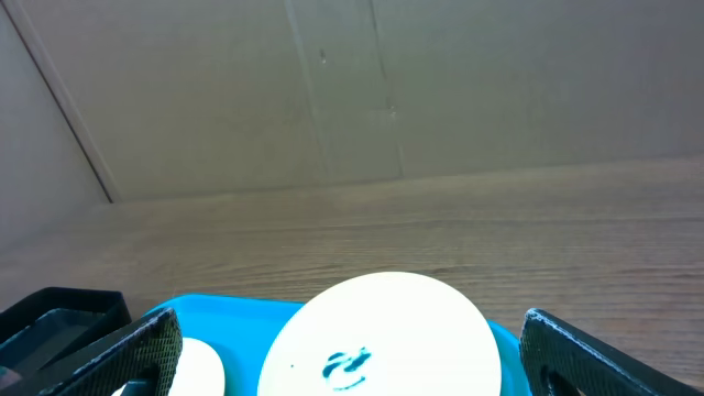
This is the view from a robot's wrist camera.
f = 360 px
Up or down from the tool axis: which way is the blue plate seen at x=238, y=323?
Move the gripper down.
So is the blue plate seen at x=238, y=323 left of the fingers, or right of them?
Left, as far as I can tell.
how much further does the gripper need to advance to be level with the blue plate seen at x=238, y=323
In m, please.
Estimated 0.228 meters.
